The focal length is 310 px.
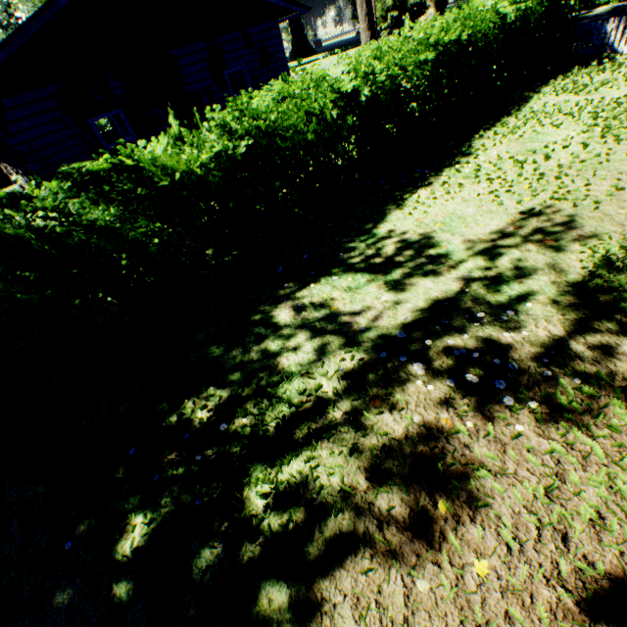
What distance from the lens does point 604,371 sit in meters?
2.99

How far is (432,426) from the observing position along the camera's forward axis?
2980mm

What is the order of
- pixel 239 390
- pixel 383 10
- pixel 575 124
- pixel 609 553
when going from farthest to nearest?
pixel 383 10 > pixel 575 124 > pixel 239 390 > pixel 609 553

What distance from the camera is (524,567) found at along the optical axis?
2.14 meters

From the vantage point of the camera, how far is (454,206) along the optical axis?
229 inches

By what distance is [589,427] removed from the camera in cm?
263

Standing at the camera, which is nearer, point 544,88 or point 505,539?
point 505,539

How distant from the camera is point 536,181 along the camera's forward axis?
574 centimetres

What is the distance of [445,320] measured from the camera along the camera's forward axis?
3879mm

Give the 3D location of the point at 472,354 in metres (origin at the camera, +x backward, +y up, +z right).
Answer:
(-3.41, -0.44, 1.73)

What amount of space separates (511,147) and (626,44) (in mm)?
12280

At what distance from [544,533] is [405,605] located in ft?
3.68

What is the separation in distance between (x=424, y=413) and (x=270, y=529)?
174 cm

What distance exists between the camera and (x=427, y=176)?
696cm

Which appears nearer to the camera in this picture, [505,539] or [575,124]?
[505,539]

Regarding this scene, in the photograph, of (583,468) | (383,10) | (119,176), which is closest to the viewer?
(583,468)

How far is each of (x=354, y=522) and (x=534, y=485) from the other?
145 cm

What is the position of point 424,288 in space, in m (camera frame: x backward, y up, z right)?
(-4.39, 0.35, 1.56)

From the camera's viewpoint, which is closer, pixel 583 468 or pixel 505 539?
pixel 505 539

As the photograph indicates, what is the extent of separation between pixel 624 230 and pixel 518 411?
345 cm

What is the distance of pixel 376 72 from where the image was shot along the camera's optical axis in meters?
6.74

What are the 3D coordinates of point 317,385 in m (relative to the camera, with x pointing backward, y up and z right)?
(-3.55, -0.81, 0.05)

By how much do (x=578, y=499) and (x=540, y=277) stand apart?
2.67m
